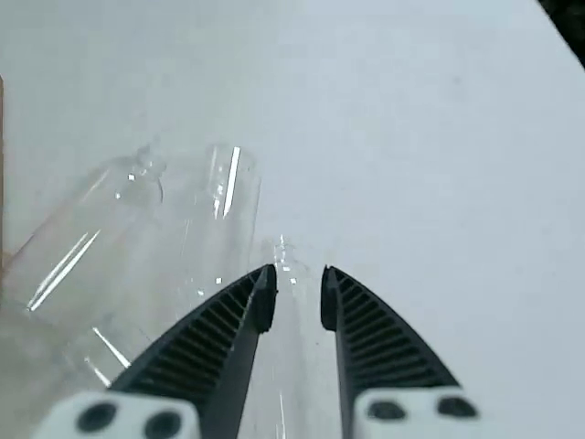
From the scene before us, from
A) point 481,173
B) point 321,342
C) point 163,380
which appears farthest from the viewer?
point 481,173

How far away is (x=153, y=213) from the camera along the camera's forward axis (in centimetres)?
27.0

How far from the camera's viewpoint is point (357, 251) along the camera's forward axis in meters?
0.292

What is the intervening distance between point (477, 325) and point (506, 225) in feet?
0.321

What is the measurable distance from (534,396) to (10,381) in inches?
12.15

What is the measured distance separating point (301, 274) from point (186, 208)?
89mm

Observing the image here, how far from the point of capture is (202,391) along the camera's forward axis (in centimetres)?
8.3

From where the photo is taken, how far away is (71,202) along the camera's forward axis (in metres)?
0.261

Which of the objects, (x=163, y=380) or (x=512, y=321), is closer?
(x=163, y=380)

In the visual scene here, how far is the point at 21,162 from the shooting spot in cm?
26.7

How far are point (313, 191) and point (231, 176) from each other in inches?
2.43

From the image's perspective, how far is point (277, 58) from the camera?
1.232ft

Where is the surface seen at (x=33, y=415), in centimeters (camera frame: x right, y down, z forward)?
(-13.2, 9.7, 20.3)

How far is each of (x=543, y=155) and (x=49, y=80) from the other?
429mm

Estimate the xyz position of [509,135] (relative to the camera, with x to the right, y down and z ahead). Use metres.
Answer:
(0.201, -0.080, 0.397)

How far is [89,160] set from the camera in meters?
0.279

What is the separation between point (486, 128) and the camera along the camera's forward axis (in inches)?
15.52

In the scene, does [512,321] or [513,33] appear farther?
[513,33]

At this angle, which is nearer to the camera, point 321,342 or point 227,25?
point 321,342

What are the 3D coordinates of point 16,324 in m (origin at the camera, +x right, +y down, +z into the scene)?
(-0.152, 0.056, 0.221)

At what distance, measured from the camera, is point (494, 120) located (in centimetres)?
40.2

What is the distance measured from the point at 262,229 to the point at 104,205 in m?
0.102

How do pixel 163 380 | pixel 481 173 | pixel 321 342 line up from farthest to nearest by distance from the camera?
pixel 481 173, pixel 321 342, pixel 163 380
